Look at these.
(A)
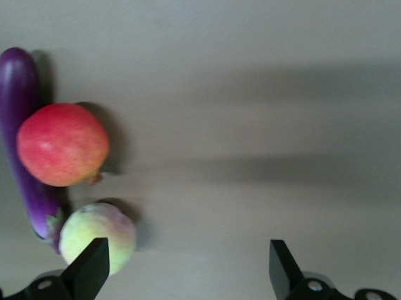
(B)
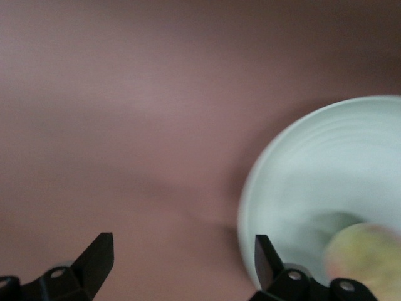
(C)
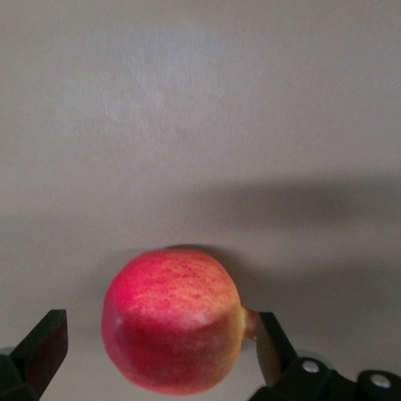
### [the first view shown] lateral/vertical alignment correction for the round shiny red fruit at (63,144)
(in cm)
11.6 centimeters left and 5.3 centimeters up

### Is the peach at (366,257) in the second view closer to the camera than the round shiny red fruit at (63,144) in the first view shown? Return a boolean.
true

